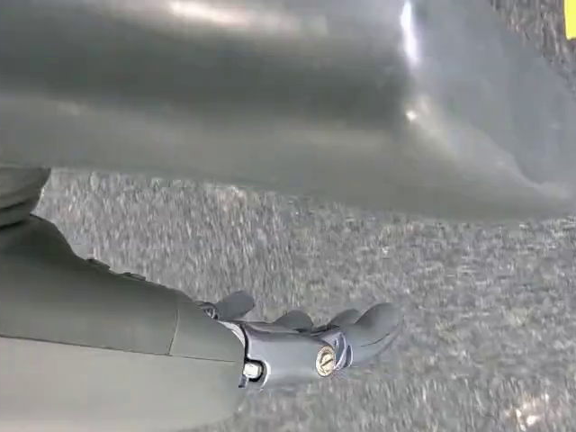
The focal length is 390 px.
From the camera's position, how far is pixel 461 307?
72.1cm

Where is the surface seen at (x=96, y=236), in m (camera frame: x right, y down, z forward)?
(-0.428, 0.046, 0.879)

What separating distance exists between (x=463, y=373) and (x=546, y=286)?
0.731 ft

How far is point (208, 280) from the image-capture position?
2.722 feet

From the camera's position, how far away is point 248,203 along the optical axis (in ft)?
2.582

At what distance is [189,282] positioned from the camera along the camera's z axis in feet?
2.760

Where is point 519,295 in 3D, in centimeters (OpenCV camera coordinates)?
(42.3, 14.6, 69.6)

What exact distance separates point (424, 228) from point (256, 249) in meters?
0.331

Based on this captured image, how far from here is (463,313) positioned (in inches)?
28.41

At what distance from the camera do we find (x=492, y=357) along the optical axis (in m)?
0.721

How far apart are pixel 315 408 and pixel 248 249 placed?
0.364 meters

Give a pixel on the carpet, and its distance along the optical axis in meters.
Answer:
[454,298], 0.721 meters

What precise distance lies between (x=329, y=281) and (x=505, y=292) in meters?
0.323

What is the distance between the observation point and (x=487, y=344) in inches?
28.33

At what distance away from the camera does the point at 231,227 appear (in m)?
0.802
